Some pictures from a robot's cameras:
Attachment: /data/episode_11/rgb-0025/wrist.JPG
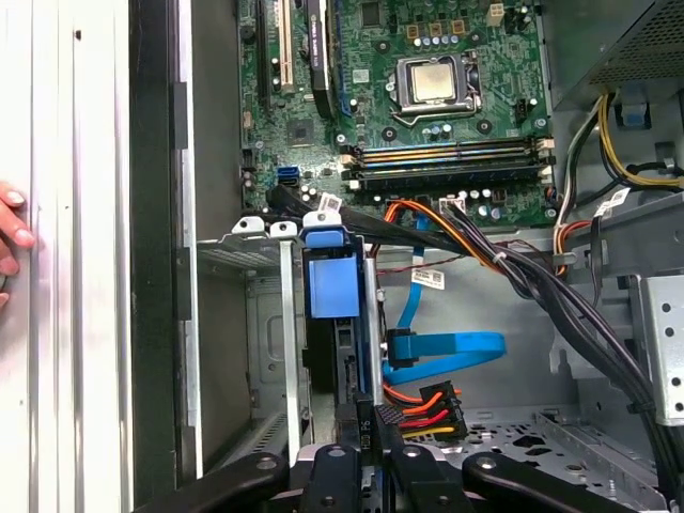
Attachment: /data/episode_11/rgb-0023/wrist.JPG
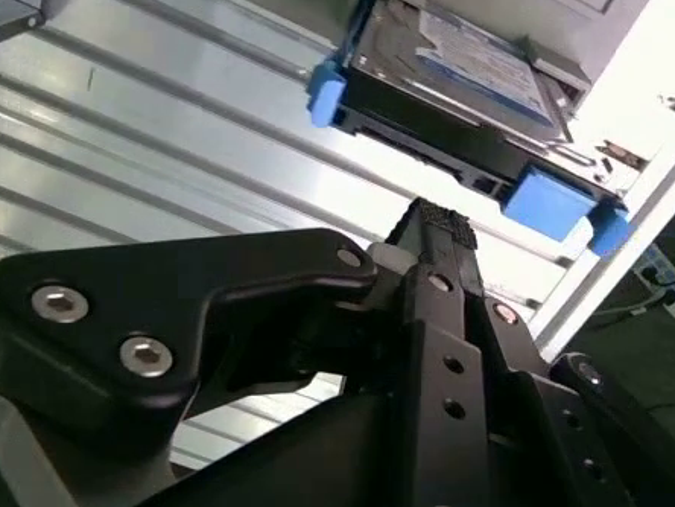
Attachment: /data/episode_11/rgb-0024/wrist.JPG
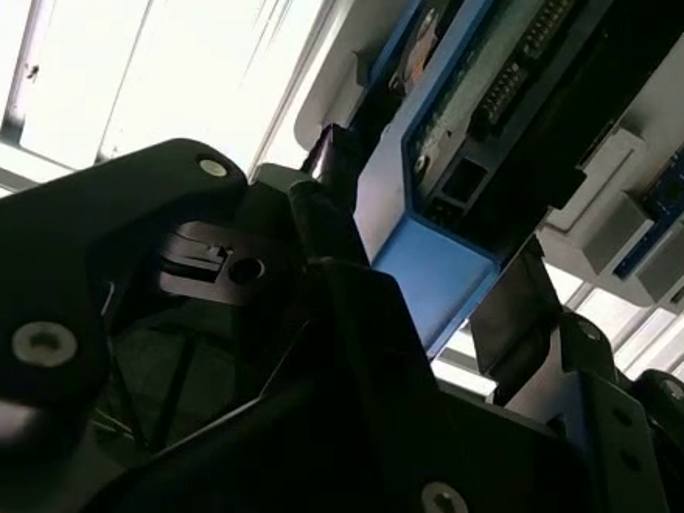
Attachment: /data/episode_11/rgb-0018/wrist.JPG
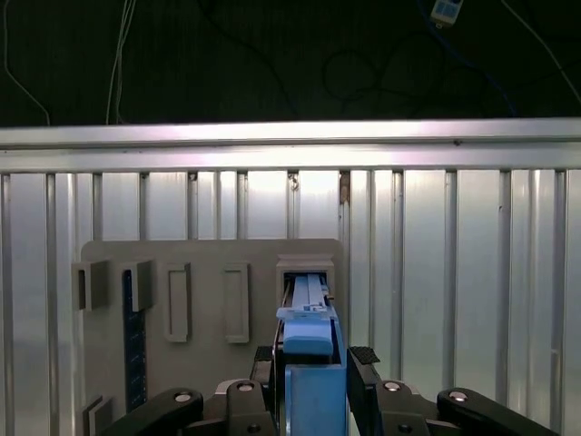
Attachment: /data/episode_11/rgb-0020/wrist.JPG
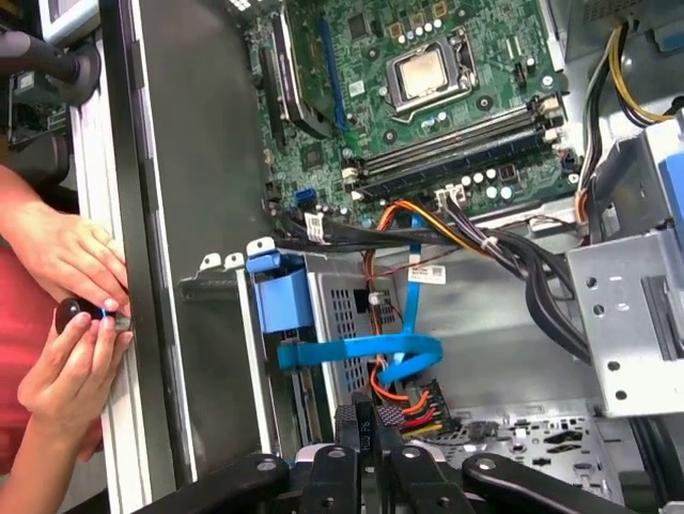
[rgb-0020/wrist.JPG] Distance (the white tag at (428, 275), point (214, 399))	0.160 meters
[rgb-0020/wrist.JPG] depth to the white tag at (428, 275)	0.284 meters
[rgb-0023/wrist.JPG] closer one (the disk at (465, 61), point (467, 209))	the disk at (465, 61)
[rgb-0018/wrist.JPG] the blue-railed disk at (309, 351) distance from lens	0.130 meters
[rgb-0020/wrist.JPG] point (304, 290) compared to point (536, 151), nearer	point (304, 290)
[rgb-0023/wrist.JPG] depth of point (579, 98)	0.288 meters
